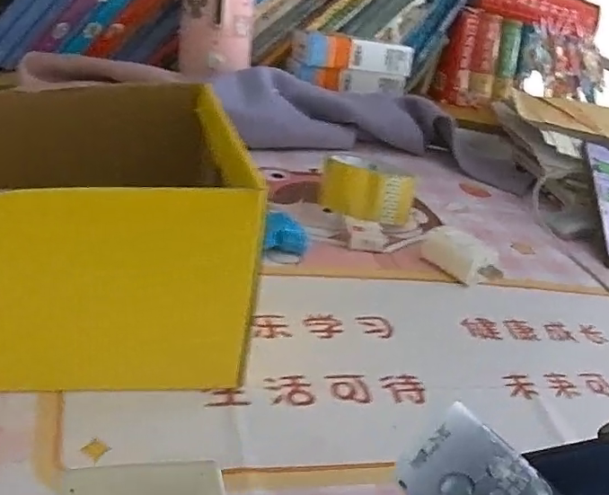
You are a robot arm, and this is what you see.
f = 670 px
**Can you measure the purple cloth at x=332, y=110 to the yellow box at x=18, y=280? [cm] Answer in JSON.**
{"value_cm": 52}

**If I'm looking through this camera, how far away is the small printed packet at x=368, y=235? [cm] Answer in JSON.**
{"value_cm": 54}

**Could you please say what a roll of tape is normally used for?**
Sticking or sealing things

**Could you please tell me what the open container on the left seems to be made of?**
It seems to be made of cardboard.

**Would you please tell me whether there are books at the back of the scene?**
Yes, there are.

